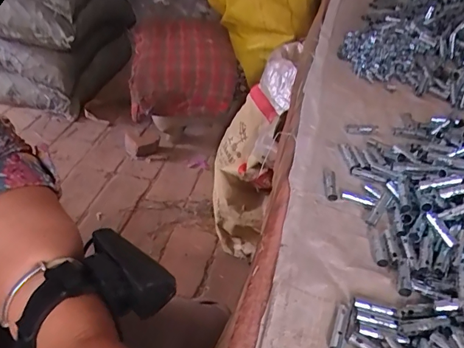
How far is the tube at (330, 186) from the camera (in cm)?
47.5
